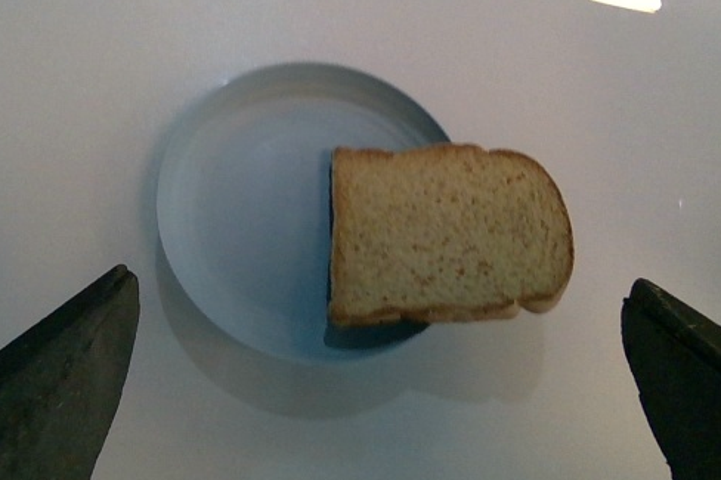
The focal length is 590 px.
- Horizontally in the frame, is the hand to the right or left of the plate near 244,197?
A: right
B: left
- A: right
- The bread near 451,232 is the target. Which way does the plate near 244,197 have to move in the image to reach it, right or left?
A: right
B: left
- A: right
